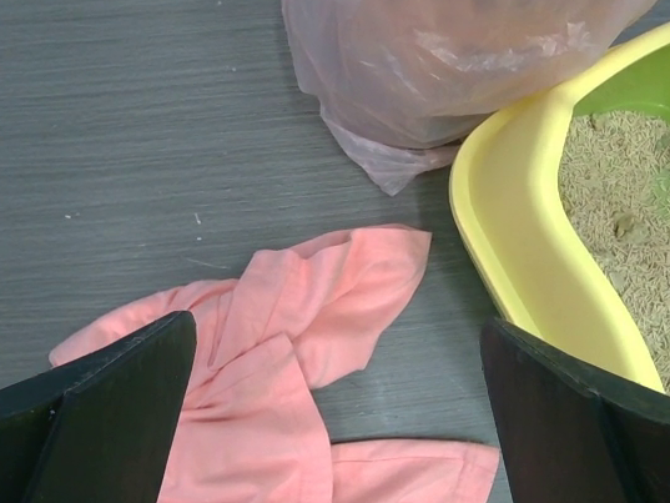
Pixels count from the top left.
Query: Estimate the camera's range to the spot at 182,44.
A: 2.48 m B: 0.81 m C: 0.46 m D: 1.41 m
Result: C
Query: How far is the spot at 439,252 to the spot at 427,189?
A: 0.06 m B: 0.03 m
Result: A
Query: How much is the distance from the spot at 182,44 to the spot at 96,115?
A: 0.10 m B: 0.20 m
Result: A
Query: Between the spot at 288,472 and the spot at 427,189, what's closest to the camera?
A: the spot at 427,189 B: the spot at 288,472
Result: B
